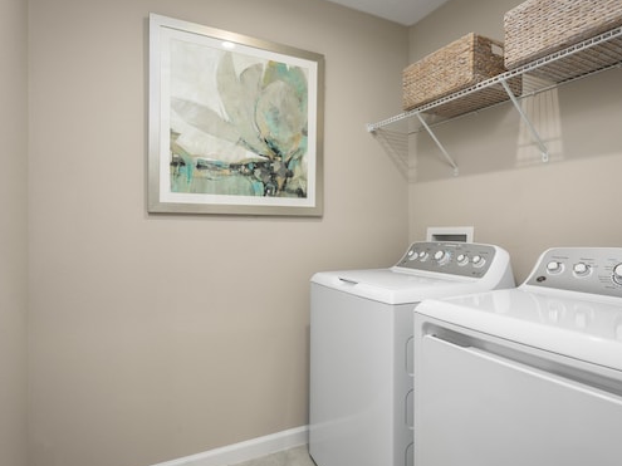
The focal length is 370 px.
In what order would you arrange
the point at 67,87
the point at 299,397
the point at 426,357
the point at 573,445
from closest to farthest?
the point at 573,445, the point at 426,357, the point at 67,87, the point at 299,397

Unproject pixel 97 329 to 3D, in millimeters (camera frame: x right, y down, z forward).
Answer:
(-900, 409, 1590)

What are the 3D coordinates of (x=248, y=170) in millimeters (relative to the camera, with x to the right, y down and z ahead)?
(-310, -310, 1867)

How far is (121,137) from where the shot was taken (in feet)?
5.36

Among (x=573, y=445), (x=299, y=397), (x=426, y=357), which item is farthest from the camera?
(x=299, y=397)

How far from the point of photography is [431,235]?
83.7 inches

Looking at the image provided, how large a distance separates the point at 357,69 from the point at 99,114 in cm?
136

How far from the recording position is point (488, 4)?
1836mm

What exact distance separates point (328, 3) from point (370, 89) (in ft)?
1.67

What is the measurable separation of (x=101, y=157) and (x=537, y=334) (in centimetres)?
168

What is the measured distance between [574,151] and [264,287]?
149cm

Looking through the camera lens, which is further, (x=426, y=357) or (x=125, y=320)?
(x=125, y=320)

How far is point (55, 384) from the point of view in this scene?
59.7 inches

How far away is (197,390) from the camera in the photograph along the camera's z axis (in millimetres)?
1772

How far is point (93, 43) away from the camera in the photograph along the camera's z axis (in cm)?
158

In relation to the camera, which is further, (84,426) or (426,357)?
(84,426)

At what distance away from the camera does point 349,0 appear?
2081 mm

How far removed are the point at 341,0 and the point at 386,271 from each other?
1506 millimetres

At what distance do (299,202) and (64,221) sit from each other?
105cm

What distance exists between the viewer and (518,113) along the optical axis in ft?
5.64

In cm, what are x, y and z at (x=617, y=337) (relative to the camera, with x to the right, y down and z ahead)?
(60, 21, 72)

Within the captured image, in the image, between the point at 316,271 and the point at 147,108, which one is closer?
the point at 147,108

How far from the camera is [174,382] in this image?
172 cm
